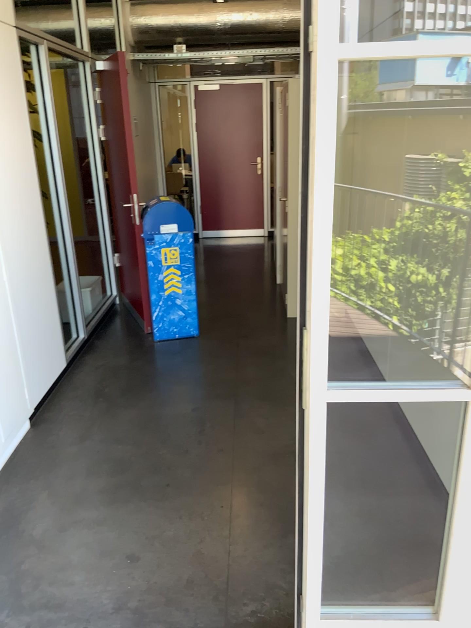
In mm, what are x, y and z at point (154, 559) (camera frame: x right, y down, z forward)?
(-312, 983, 2045)

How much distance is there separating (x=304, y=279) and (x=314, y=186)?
0.69 ft

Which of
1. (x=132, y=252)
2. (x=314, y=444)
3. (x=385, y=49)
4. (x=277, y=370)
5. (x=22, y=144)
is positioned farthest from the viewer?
(x=132, y=252)

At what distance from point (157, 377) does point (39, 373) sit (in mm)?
771

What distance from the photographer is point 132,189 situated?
392 cm

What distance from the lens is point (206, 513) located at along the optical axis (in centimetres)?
228

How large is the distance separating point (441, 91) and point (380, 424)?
5.47 ft

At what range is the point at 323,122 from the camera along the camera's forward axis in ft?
3.59

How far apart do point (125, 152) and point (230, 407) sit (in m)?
1.99

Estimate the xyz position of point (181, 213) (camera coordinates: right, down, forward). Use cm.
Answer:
(-40, -70, 392)

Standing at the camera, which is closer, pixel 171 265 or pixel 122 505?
pixel 122 505

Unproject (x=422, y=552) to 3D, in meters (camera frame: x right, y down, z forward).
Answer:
(0.73, 0.95, 2.04)

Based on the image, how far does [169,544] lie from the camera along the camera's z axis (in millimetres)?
2113

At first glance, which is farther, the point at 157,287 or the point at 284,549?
the point at 157,287

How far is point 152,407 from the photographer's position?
124 inches

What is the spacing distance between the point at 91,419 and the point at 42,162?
1598 mm

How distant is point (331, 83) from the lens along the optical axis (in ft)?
3.49

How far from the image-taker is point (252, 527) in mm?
2191

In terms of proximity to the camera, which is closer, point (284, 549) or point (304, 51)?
point (304, 51)

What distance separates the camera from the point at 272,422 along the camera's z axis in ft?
9.74

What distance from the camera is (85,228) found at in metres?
4.77

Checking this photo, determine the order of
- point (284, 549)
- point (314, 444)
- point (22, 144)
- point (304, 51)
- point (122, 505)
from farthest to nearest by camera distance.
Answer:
1. point (22, 144)
2. point (122, 505)
3. point (284, 549)
4. point (314, 444)
5. point (304, 51)

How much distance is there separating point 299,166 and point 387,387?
58 centimetres
